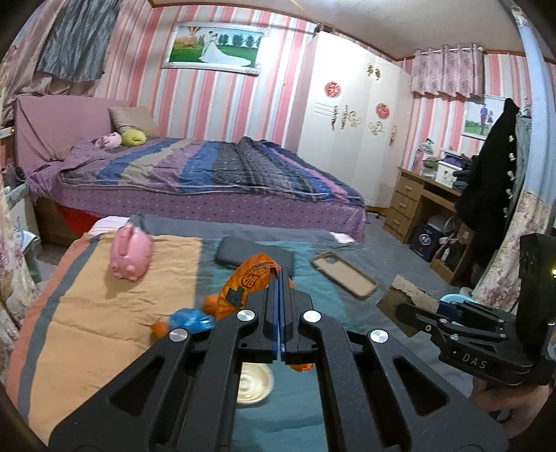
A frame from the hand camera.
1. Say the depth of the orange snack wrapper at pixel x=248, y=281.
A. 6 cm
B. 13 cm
B
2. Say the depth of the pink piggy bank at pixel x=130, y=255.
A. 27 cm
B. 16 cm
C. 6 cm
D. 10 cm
A
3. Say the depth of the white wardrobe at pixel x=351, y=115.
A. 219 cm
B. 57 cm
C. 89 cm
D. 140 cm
A
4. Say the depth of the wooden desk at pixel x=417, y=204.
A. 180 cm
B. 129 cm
A
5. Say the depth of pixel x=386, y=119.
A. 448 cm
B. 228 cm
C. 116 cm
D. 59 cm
B
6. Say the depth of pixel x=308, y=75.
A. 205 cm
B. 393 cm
A
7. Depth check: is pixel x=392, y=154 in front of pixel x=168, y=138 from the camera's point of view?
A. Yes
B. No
B
